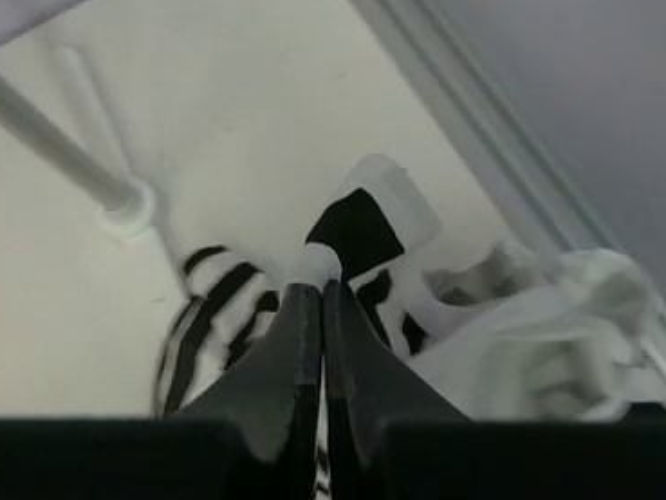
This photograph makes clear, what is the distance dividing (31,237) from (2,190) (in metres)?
0.059

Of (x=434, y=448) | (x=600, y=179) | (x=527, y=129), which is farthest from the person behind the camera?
(x=527, y=129)

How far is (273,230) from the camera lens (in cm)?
59.9

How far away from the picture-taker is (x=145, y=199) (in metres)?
0.592

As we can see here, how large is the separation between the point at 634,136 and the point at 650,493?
516mm

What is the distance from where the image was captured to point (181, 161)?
63.0 cm

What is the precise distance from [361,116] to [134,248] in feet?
0.743

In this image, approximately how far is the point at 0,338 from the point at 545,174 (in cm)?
48.7

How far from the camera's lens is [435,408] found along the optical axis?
0.084m

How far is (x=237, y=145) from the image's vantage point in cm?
62.8

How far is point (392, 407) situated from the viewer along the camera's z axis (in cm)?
8.4

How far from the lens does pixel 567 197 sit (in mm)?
606

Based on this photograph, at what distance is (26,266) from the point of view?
61.6 cm

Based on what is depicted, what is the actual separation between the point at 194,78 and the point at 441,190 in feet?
0.839

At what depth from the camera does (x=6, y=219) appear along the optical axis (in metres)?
0.633

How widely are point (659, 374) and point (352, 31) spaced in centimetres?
39.4

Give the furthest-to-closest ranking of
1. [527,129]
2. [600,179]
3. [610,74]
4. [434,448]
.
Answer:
[527,129] > [600,179] > [610,74] > [434,448]

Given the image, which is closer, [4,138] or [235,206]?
[235,206]

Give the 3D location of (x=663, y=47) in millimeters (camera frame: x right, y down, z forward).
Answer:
(198, -121, 415)

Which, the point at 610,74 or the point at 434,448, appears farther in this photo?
the point at 610,74

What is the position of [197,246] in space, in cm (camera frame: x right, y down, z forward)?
(-11.5, -0.4, 60.3)

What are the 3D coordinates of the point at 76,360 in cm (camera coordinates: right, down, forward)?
(-21.1, 9.0, 58.5)
